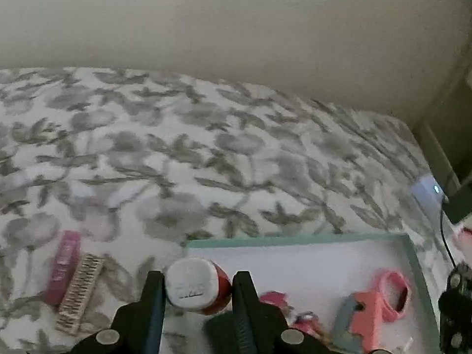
If the camera were level and pointing due north, would the beige comb at pixel (81, 294) be toward the east or west?
=> West.
Sweeping the pink comb at pixel (66, 274) farther from the white cap at pixel (192, 290): fingers go on which side of the pink comb at pixel (66, 274), left or right, in the camera view?
=> Right.
Pulling the beige comb at pixel (81, 294) to centre it in the picture: is the leading edge its right or left side?
=> Right.
If the flower-patterned bed cover at pixel (49, 160) were nudged toward the picture's centre line, which way would it travel, left or right?
=> Right.
After trading the spots of the pink comb at pixel (66, 274) and the white cap at pixel (192, 290), which way would the pink comb at pixel (66, 274) have moved in the picture, right or left?
=> Right.
